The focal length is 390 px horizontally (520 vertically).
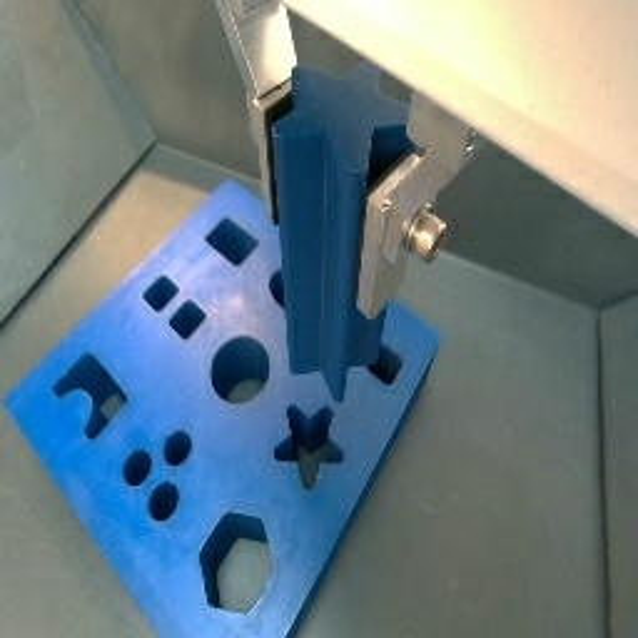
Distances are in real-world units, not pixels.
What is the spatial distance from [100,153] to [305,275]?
39.9 centimetres

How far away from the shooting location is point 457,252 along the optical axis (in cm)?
39.8

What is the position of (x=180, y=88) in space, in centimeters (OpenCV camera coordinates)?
(-14.9, -19.7, 43.9)

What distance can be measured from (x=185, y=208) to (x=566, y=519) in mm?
416

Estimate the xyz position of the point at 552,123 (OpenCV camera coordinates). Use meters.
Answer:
(0.038, -0.023, 0.062)

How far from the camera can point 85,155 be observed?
42.8 centimetres

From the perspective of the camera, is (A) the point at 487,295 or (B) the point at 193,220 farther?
(A) the point at 487,295

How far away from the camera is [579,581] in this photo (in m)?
0.27

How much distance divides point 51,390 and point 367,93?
0.27 meters

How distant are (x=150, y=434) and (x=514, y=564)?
0.26 meters

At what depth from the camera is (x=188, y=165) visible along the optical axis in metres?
0.47

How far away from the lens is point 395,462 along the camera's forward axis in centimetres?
30.4

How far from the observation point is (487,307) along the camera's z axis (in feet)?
1.22

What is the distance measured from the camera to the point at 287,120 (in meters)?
0.12

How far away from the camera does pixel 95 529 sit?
0.767ft

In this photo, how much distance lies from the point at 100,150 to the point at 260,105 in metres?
0.39

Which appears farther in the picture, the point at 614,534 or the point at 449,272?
the point at 449,272

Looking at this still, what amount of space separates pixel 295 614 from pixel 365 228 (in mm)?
177

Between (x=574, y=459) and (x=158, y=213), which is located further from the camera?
(x=158, y=213)

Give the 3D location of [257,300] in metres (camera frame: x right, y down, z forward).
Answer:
(-0.043, -0.011, 0.312)

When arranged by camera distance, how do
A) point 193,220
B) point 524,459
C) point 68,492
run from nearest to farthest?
point 68,492, point 524,459, point 193,220

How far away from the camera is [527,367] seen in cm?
34.2

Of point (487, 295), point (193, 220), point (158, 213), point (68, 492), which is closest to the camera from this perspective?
point (68, 492)
